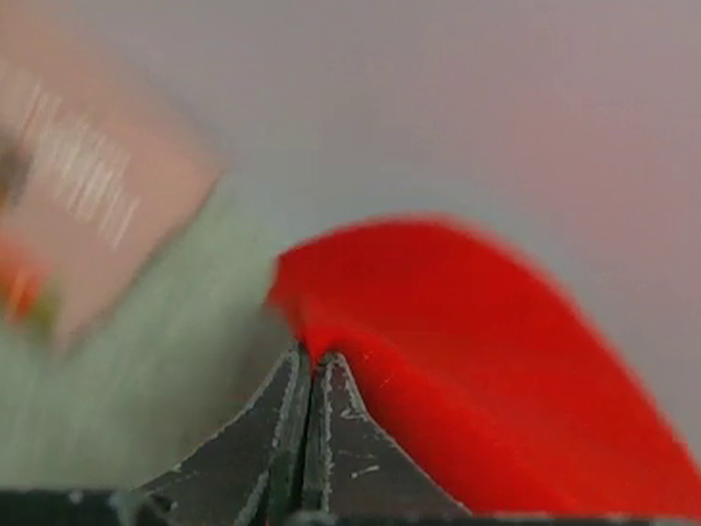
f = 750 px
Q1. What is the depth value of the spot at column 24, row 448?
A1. approximately 459 mm

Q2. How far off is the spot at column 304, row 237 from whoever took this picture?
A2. approximately 667 mm

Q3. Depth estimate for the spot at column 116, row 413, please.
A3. approximately 508 mm

